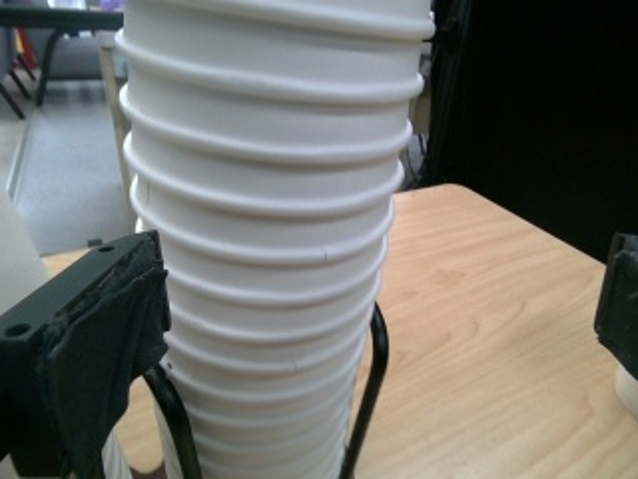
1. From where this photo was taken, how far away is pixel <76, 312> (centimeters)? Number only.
6.6
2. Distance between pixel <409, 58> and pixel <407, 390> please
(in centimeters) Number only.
25.6
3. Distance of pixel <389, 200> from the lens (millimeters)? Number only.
135
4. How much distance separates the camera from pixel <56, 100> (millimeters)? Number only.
3236
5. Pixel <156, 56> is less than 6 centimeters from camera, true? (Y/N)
N.
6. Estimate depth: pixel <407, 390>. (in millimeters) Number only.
309
